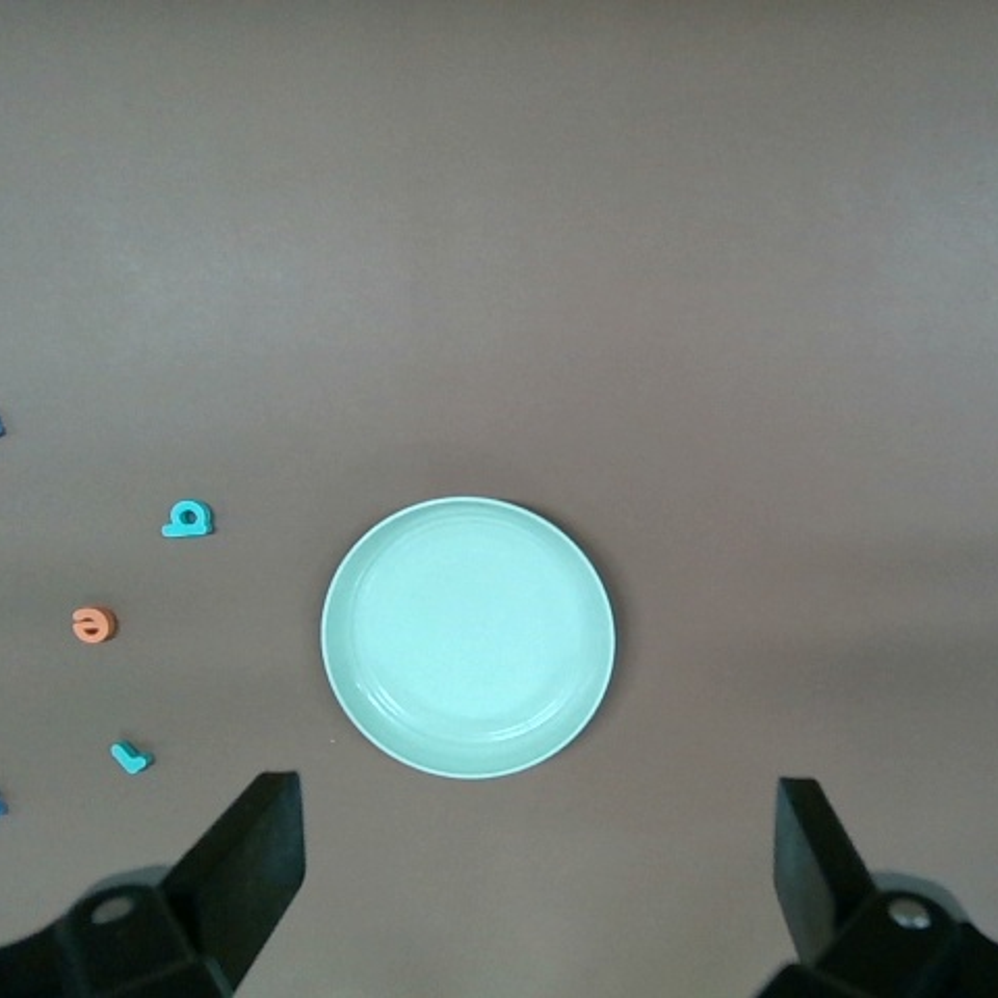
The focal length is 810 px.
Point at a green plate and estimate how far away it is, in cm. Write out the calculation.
Position in the image: (466, 639)
Opposite edges: (321, 638), (616, 638)
Apparent size = 616 − 321 = 295 px
Real size ≈ 20.1 cm
Distance = focal length × real size / apparent size = 810 × 20.1 / 295 = 55.2 cm
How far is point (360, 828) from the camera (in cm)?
59.4
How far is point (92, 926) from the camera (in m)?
0.101
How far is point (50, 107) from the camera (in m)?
0.519
